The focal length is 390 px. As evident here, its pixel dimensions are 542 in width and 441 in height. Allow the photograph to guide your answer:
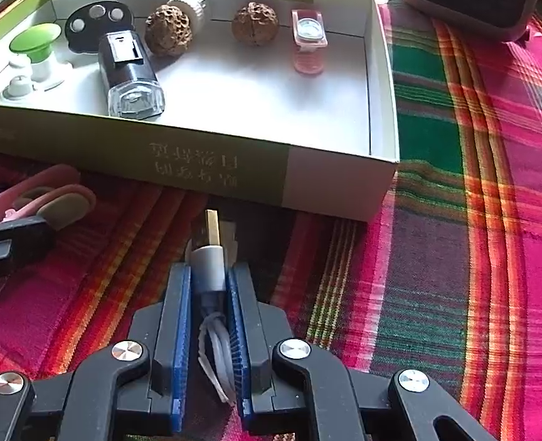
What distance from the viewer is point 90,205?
0.140 m

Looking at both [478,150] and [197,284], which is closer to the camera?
[197,284]

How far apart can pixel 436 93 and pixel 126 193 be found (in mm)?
179

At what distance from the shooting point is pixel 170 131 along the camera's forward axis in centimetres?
12.7

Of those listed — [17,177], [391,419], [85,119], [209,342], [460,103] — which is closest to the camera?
[391,419]

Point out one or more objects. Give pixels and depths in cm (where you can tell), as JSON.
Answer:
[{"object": "coiled white USB cable", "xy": [211, 259]}, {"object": "box", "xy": [270, 171], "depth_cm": 13.6}, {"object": "pink clip", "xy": [38, 196], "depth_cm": 13.5}]

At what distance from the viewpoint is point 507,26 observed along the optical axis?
0.229m

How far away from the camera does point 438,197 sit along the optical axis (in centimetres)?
16.3

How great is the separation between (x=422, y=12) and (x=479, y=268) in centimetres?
22.5

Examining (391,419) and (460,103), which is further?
(460,103)

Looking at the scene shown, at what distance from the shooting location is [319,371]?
3.11 inches

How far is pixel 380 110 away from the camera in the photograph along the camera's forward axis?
0.162 m

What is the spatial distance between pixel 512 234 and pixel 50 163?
0.717 ft

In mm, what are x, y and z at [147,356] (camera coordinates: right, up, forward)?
(-26, -30, 78)

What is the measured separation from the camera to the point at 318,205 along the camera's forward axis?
0.148 m

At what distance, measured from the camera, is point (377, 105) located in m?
0.170

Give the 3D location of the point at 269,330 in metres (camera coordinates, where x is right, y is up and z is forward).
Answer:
(0.000, -0.027, 0.093)

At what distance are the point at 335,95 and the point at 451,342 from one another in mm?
133
